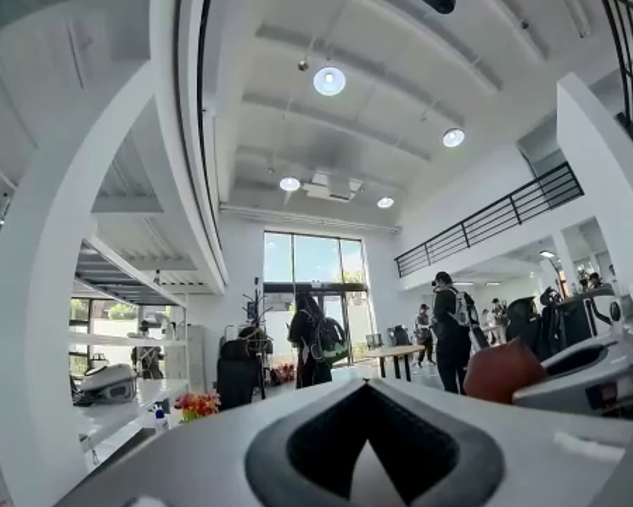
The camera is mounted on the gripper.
In camera coordinates, the surface at (204, 344) has a depth of 4.49 metres.
In camera coordinates, the surface at (394, 203) has a depth of 6.78 metres.
In camera coordinates, the surface at (426, 117) has a depth of 4.16 metres.
In camera coordinates, the surface at (258, 297) has a depth of 5.36 metres.
In camera coordinates, the surface at (334, 276) has a depth of 6.42 metres.
In camera coordinates, the surface at (397, 218) has a depth of 7.05 metres.
